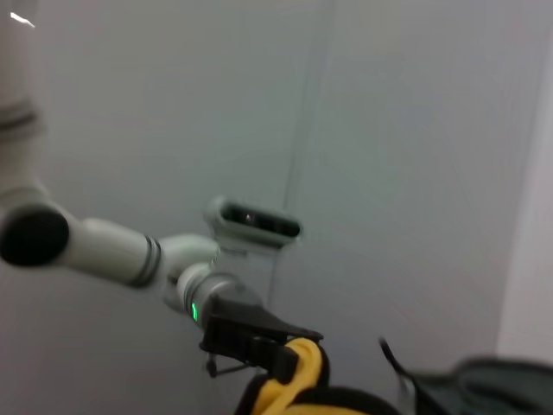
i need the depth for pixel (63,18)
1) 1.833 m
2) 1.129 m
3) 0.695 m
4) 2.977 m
3
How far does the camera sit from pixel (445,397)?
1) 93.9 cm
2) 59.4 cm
2
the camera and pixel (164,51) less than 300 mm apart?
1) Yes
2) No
2
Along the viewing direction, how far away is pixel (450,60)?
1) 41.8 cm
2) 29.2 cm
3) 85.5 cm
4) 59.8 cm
3
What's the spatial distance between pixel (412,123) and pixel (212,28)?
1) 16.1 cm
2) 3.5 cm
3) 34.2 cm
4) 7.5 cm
3
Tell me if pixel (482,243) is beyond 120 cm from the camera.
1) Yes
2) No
2
